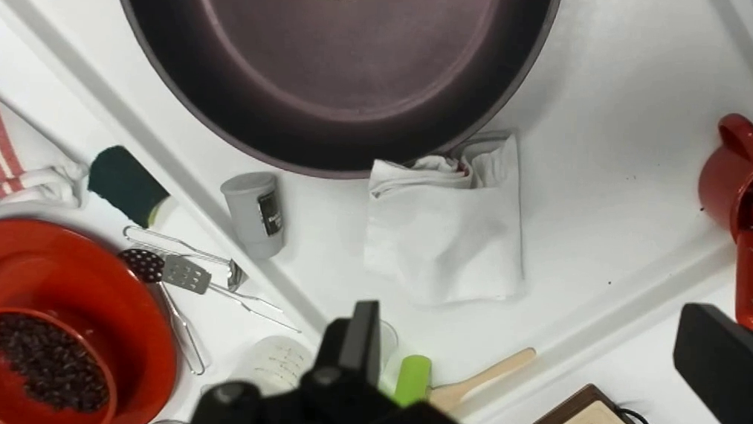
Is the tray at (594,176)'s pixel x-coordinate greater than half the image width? Yes.
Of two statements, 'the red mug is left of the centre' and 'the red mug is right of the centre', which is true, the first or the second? The second.
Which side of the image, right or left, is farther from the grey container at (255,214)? Right.
